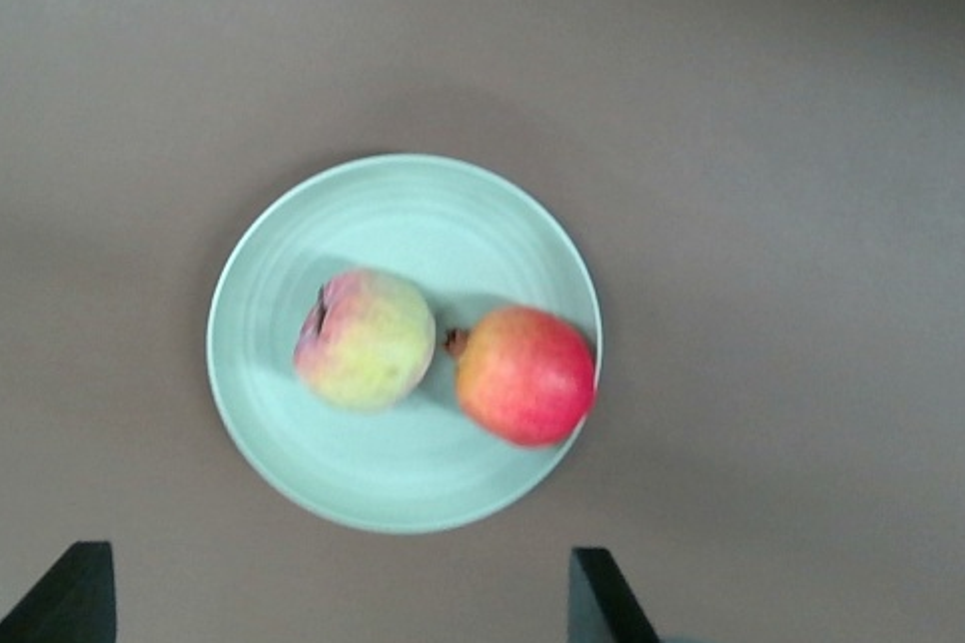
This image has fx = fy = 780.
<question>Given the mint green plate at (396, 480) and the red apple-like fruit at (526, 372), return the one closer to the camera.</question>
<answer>the red apple-like fruit</answer>
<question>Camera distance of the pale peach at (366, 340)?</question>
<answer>approximately 39.4 cm</answer>
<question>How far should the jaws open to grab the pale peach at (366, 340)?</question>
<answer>approximately 6.9 cm</answer>
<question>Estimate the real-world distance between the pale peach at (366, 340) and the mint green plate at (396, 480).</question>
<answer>approximately 12.4 cm</answer>
